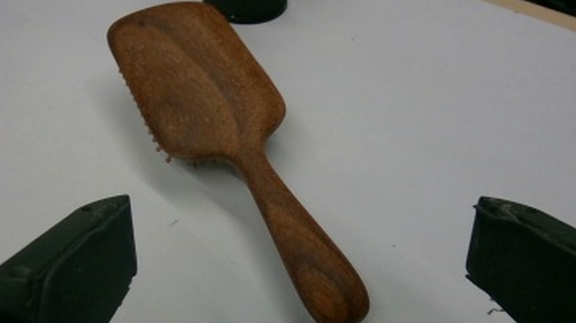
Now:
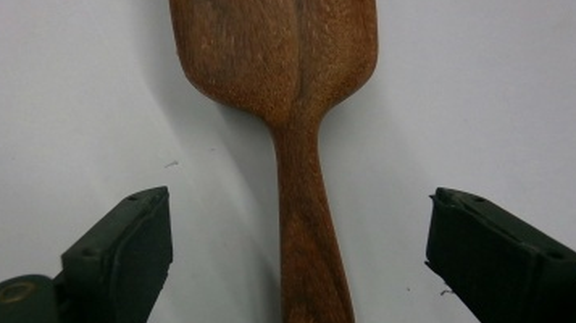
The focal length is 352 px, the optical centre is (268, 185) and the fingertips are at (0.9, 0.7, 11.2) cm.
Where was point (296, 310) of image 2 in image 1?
[300, 270]
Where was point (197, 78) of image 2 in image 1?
[172, 147]
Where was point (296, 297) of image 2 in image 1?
[296, 261]
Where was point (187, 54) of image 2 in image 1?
[162, 136]
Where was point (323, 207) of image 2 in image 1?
[288, 194]
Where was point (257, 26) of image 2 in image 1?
[199, 105]
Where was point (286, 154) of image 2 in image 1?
[247, 169]
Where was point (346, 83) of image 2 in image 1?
[268, 118]
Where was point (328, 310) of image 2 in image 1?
[325, 260]
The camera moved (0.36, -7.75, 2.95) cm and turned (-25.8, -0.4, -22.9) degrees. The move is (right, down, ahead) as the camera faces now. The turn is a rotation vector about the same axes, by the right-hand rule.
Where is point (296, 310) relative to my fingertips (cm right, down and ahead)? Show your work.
In image 1: (300, 270)
Lens distortion: small
With the camera's turn undone = (300, 270) rotated by (25.8, 0.4, 22.9) degrees = (298, 119)
Shift in y = 119 - 310 = -191 px
Pixels from centre = 119 - 185 = -66 px
Depth = (focal length × move down - pixels from centre × move ahead) / shift = (352 × (-7.75) - (-66) × 2.95) / (-191) = (-2728 - (-194.7)) / (-191) = -2533.3 / (-191) = 13.3 cm
Right of the camera = (x - centre x) × depth / focal length = (296 - 268) × 13.3 / 352 = 1.1 cm
Down from the camera = (y - centre y) × depth / focal length = (310 - 185) × 13.3 / 352 = 4.7 cm
Offset = (right, down, depth) - fingertips = (1.1, 4.7, 13.3) - (0.9, 0.7, 11.2) = (0.2, 4.0, 2.1) cm
Between the fingers? no
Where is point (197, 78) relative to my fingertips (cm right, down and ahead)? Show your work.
In image 1: (172, 147)
Lens distortion: small
With the camera's turn undone = (172, 147) rotated by (25.8, 0.4, 22.9) degrees = (218, -74)
Shift in y = -74 - 78 = -152 px
Pixels from centre = -74 - 185 = -259 px
Depth = (focal length × move down - pixels from centre × move ahead) / shift = (352 × (-7.75) - (-259) × 2.95) / (-152) = (-2728 - (-764.05)) / (-152) = -1963.95 / (-152) = 12.9 cm
Right of the camera = (x - centre x) × depth / focal length = (197 - 268) × 12.9 / 352 = -2.6 cm
Down from the camera = (y - centre y) × depth / focal length = (78 - 185) × 12.9 / 352 = -3.9 cm
Offset = (right, down, depth) - fingertips = (-2.6, -3.9, 12.9) - (0.9, 0.7, 11.2) = (-3.5, -4.6, 1.7) cm
Between the fingers? no
